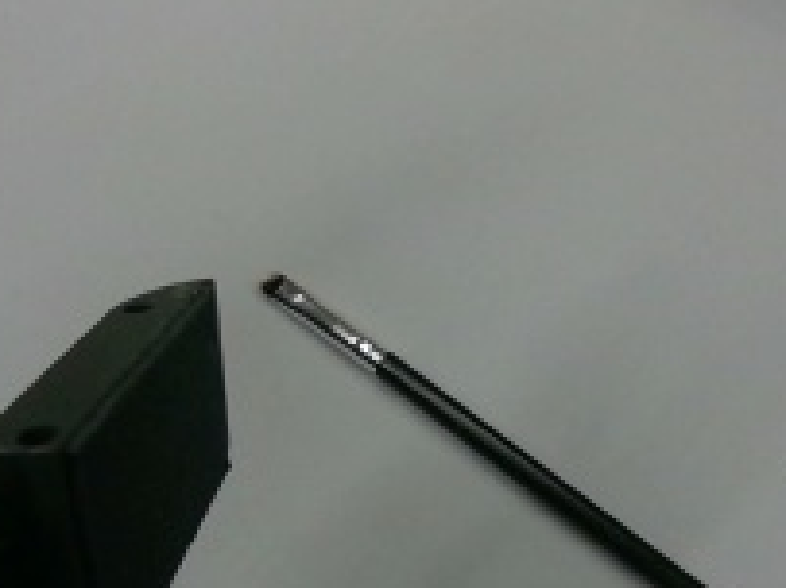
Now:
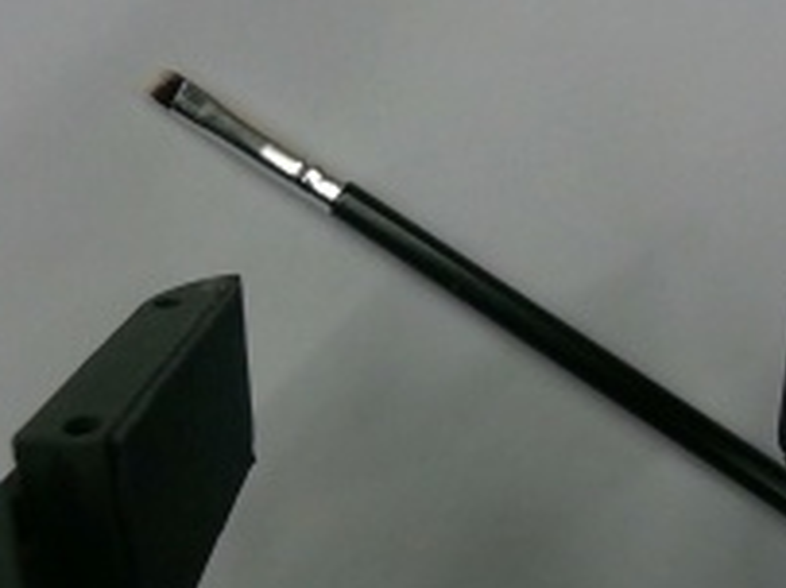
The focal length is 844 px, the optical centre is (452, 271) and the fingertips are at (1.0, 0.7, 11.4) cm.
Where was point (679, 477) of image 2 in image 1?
out of view
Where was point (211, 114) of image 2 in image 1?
[300, 301]
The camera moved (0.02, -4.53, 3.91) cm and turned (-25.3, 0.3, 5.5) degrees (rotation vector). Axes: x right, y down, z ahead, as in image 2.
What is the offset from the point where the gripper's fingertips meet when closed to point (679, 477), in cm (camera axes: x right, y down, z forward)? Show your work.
Match in image 1: out of view, so can't triangulate
Depth ≈ 12.3 cm
Right of the camera = (x - centre x) × depth / focal length = (679 - 452) × 12.3 / 844 = 3.3 cm
Down from the camera = (y - centre y) × depth / focal length = (477 - 271) × 12.3 / 844 = 3.0 cm
Offset = (right, down, depth) - fingertips = (3.3, 3.0, 12.3) - (1.0, 0.7, 11.4) = (2.3, 2.3, 0.9) cm
Is that point where the fingertips would close? no
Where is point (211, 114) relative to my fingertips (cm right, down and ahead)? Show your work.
Match in image 1: (300, 301)
Lens distortion: small
Without the rotation = (300, 301) rotated by (25.3, -0.3, -5.5) degrees = (267, -75)
Shift in y = -75 - 114 = -189 px
Pixels from centre = -75 - 271 = -346 px
Depth = (focal length × move down - pixels from centre × move ahead) / shift = (844 × (-4.53) - (-346) × 3.91) / (-189) = (-3823.32 - (-1352.86)) / (-189) = -2470.46 / (-189) = 13.1 cm
Right of the camera = (x - centre x) × depth / focal length = (211 - 452) × 13.1 / 844 = -3.7 cm
Down from the camera = (y - centre y) × depth / focal length = (114 - 271) × 13.1 / 844 = -2.4 cm
Offset = (right, down, depth) - fingertips = (-3.7, -2.4, 13.1) - (1.0, 0.7, 11.4) = (-4.7, -3.1, 1.7) cm
Is that point where the fingertips would close? no
